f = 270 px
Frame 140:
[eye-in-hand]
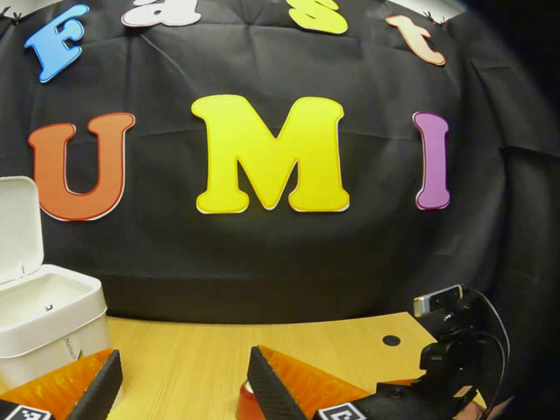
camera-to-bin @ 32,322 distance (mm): 166
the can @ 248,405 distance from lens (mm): 296
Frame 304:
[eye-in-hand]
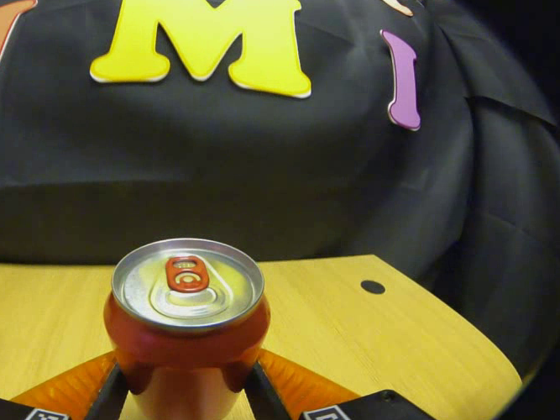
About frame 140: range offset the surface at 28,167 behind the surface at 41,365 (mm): 306
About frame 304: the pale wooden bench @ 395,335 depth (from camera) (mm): 353
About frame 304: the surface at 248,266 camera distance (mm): 102
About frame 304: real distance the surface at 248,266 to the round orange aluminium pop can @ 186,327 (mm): 38
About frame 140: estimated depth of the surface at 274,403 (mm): 89
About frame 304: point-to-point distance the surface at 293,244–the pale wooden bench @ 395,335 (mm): 269
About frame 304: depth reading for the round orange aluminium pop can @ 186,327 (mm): 71
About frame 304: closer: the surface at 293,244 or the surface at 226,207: surface at 226,207
